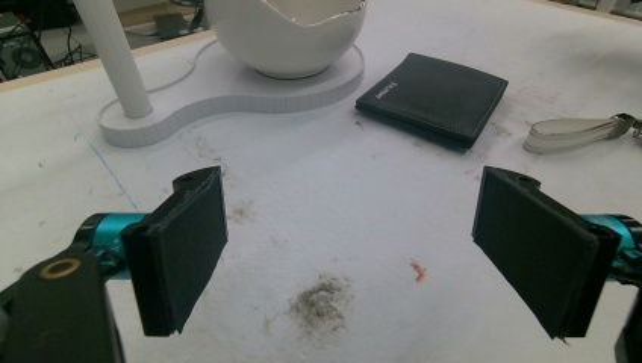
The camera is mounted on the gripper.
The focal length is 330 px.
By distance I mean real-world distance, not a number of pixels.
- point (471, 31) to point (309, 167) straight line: 361 mm
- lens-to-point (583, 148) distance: 257 mm
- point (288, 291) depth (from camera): 164 mm
